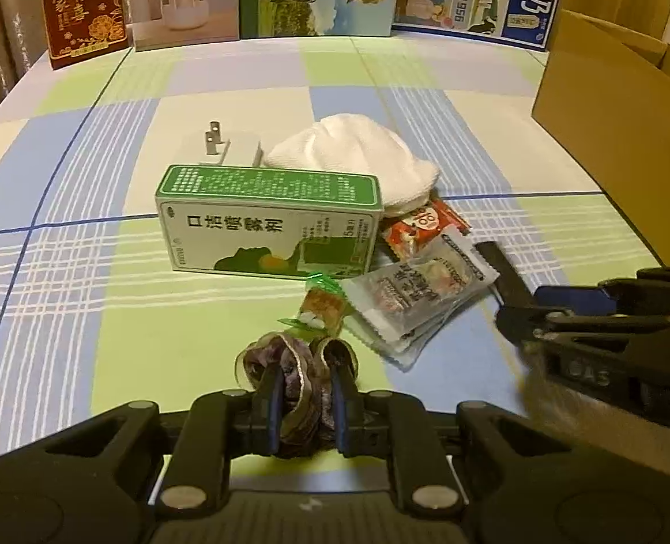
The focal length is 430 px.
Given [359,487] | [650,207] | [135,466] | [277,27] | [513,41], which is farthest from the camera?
[513,41]

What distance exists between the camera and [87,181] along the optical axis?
283 mm

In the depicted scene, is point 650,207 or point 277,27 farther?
point 277,27

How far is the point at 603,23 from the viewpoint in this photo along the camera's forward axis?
325 mm

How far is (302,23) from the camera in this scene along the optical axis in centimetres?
47.5

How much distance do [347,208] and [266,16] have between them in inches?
15.24

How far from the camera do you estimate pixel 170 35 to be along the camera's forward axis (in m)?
0.439

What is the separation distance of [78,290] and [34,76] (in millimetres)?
384

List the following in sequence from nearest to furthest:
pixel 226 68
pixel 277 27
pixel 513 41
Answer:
1. pixel 226 68
2. pixel 277 27
3. pixel 513 41

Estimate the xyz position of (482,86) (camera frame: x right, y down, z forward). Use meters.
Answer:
(0.172, -0.213, 0.444)

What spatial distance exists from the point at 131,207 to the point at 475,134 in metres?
0.297

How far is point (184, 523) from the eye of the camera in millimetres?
53

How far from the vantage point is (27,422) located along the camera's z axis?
165 millimetres

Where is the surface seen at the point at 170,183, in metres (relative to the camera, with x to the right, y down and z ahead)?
(-0.084, -0.046, 0.207)

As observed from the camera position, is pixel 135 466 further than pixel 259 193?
No

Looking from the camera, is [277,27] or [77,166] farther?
[277,27]

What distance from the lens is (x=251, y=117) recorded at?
1.150 ft

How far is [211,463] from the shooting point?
69 millimetres

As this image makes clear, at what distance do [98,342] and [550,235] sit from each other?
0.303 m

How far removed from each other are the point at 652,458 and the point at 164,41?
605 millimetres

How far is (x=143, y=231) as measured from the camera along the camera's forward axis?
0.255 metres

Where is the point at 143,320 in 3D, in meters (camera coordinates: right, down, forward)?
(-0.102, 0.026, 0.214)

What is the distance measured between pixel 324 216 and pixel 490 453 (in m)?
0.153
